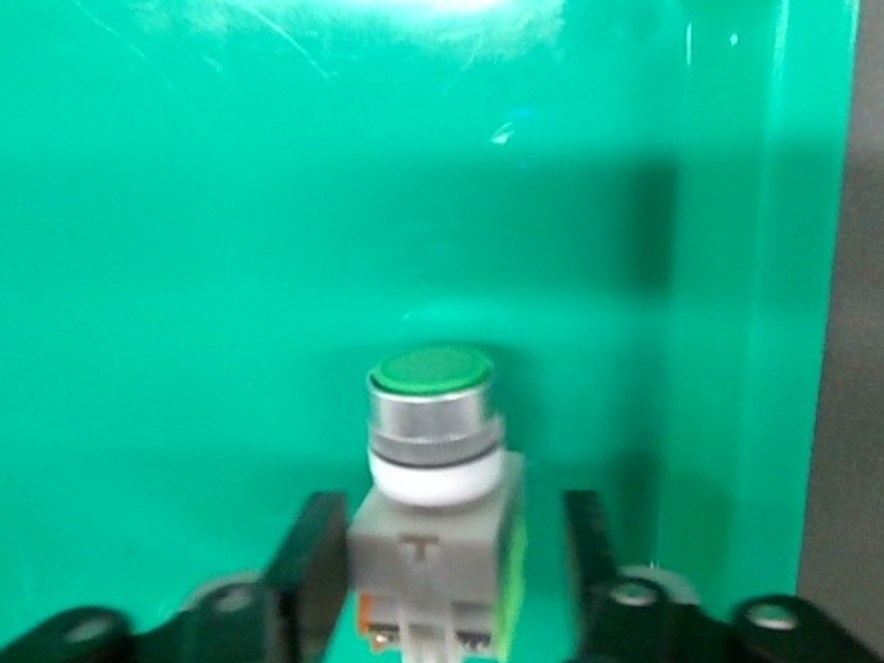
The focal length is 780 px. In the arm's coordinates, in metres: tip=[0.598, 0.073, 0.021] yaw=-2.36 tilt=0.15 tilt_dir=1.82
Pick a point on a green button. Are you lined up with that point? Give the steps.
Green button: at (432, 370)
Where the gripper would land: (455, 568)
Gap right in the picture ≈ -0.004 m
Gap up in the picture ≈ 0.041 m
Picture right, in the arm's axes = (cos(yaw), sin(yaw)) = (cos(-2.36), sin(-2.36)) = (-0.710, -0.704)
Picture up, in the arm's axes = (-sin(yaw), cos(yaw)) = (0.704, -0.710)
Move = gap right × picture right + gap up × picture up = -0.004 × (-0.710, -0.704) + 0.041 × (0.704, -0.710) = (0.032, -0.026) m
Target = tip + move = (0.598, 0.073) + (0.032, -0.026) = (0.630, 0.047) m
Distance to move = √(0.032² + (-0.026)²) = 0.041 m
Lined up (within 0.02 m)? 0.041 ≥ 0.02, so no
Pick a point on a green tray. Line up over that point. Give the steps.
Green tray: at (260, 93)
Where the gripper would land: (455, 568)
Gap right in the picture ≈ -0.041 m
Gap up in the picture ≈ 0.099 m
Picture right, in the arm's axes = (cos(yaw), sin(yaw)) = (cos(-2.36), sin(-2.36)) = (-0.710, -0.704)
Picture up, in the arm's axes = (-sin(yaw), cos(yaw)) = (0.704, -0.710)
Move = gap right × picture right + gap up × picture up = -0.041 × (-0.710, -0.704) + 0.099 × (0.704, -0.710) = (0.099, -0.041) m
Target = tip + move = (0.598, 0.073) + (0.099, -0.041) = (0.697, 0.032) m
Distance to move = √(0.099² + (-0.041)²) = 0.107 m
Lined up before the move (within 0.02 m)? 0.107 ≥ 0.02, so no
